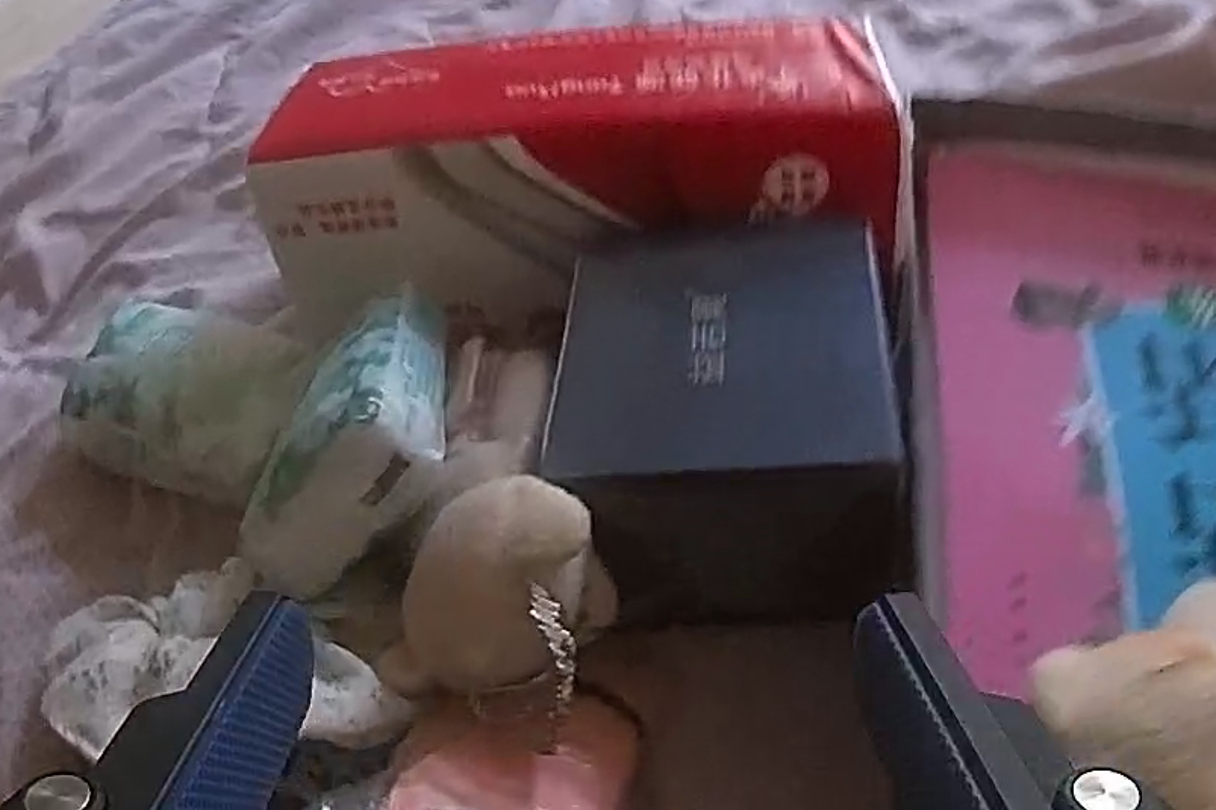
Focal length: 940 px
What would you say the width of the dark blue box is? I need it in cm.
about 7.3 centimeters
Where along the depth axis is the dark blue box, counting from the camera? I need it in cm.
about 18.8 centimeters
